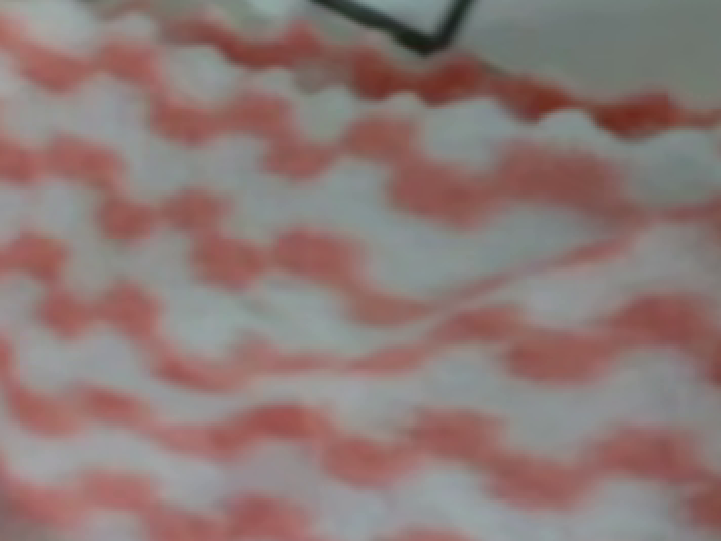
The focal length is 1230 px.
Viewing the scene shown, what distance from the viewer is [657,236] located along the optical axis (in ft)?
0.480

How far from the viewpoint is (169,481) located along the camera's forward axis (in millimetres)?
157

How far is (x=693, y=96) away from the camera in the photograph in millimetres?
150

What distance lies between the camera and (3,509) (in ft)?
0.521

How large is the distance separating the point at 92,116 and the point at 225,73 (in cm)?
1.9

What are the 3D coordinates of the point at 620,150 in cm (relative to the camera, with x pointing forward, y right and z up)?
(14.8, 3.0, 1.4)

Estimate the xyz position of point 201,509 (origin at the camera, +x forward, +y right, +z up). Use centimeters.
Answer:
(15.5, -2.0, -3.1)

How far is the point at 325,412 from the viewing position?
153 millimetres

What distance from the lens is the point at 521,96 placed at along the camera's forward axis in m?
0.152

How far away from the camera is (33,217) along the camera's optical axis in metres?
0.163

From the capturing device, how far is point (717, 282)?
0.473 ft

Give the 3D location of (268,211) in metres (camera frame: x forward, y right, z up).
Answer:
(0.156, -0.012, 0.007)

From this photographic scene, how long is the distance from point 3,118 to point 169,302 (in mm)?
34

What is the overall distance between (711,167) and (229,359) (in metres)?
0.061

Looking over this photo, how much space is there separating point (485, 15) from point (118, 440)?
0.231 ft

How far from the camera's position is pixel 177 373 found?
0.516ft

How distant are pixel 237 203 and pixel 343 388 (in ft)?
0.089
